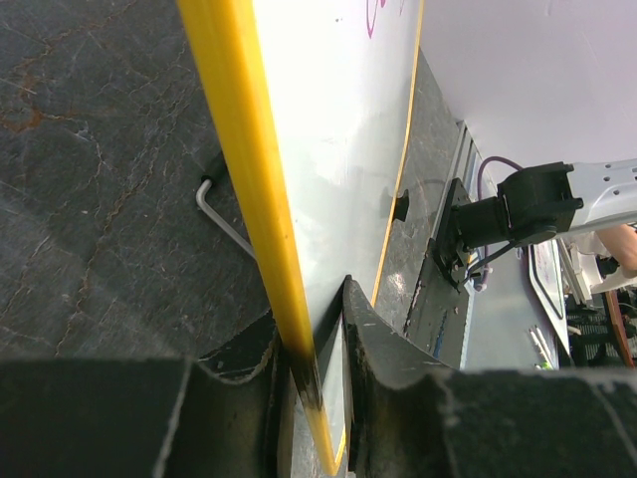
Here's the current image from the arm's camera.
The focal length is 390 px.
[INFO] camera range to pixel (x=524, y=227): 46.7 cm
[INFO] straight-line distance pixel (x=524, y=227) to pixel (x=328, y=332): 42.2 cm
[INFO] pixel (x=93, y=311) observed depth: 17.2 cm
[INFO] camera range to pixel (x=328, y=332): 12.1 cm
